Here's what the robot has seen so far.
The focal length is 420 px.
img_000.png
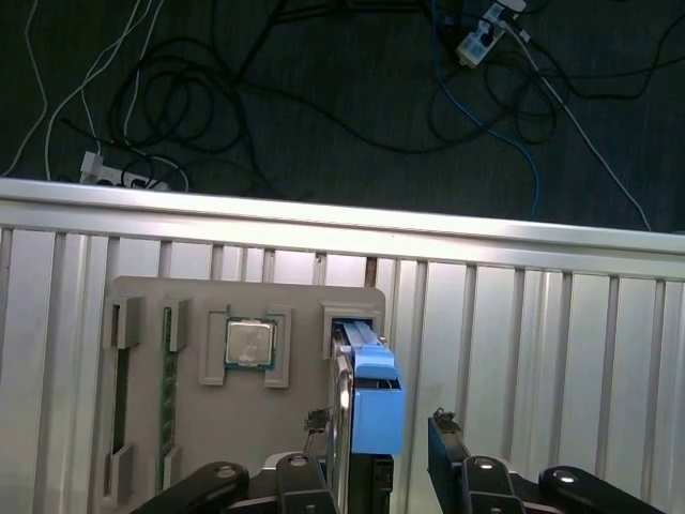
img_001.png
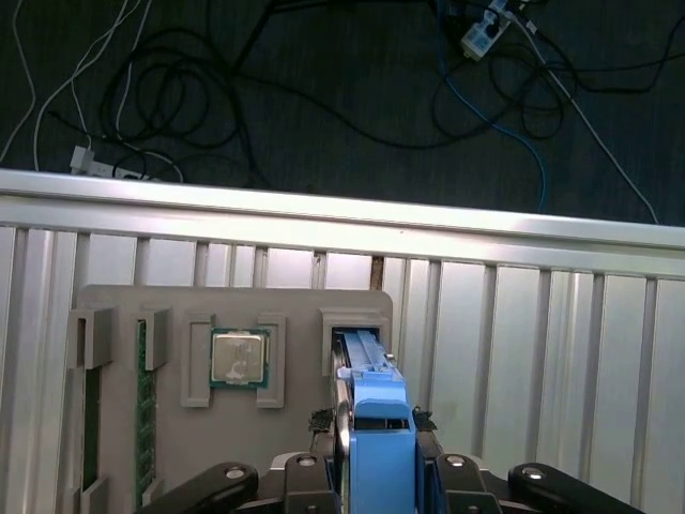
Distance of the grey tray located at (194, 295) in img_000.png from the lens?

Close to 31.1 cm.

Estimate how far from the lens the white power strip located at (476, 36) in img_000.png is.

Maybe 111.9 cm.

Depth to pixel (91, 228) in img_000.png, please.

31.8 cm from the camera.

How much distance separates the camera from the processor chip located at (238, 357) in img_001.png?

Looks like 26.3 cm.

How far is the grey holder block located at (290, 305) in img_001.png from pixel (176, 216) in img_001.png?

I get 9.7 cm.

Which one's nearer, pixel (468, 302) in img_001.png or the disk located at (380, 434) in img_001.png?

Should be the disk located at (380, 434) in img_001.png.

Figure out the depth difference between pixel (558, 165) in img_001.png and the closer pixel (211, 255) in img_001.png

That's about 84.2 cm.

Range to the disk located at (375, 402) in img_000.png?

Around 17.1 cm.

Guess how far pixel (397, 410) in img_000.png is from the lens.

Close to 17.1 cm.

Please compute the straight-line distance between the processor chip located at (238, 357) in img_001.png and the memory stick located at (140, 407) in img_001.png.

The distance is about 6.4 cm.

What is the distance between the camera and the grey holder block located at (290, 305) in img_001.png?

That's 27.6 cm.

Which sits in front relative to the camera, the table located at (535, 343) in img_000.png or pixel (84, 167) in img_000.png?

The table located at (535, 343) in img_000.png is nearer the lens.

